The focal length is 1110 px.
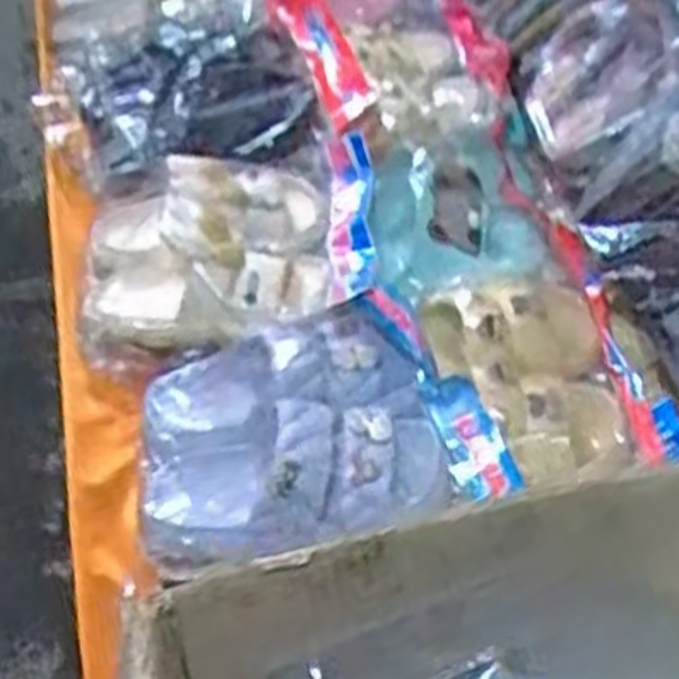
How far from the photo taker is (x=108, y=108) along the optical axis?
122.9 cm

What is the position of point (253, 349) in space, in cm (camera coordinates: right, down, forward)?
(-7.3, 0.9, 94.5)

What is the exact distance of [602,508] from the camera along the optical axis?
1.767ft

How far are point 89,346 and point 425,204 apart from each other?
0.33 m

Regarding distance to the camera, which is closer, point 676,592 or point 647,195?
point 676,592

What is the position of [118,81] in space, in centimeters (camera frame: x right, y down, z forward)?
(-24.3, -28.5, 122.0)

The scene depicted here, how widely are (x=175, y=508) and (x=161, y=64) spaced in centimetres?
52.1

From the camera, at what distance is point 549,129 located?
105.9 centimetres

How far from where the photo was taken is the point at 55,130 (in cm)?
117.0

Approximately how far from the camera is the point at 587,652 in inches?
23.89

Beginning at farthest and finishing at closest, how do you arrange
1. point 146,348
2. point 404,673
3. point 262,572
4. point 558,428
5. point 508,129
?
1. point 508,129
2. point 146,348
3. point 558,428
4. point 404,673
5. point 262,572

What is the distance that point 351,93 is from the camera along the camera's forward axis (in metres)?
1.11

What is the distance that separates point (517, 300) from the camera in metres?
0.93

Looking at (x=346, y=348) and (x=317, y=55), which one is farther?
(x=317, y=55)

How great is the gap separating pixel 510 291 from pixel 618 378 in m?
0.12

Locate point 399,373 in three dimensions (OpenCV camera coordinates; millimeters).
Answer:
(48, 28, 897)

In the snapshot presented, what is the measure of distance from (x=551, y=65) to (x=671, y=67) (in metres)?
0.14

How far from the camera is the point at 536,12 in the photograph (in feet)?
3.65

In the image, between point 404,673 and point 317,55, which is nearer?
point 404,673

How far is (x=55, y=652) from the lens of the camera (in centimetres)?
156.4

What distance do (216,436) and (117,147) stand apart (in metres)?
0.38

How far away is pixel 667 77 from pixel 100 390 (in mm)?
560

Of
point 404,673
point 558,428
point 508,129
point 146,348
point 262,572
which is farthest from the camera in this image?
point 508,129
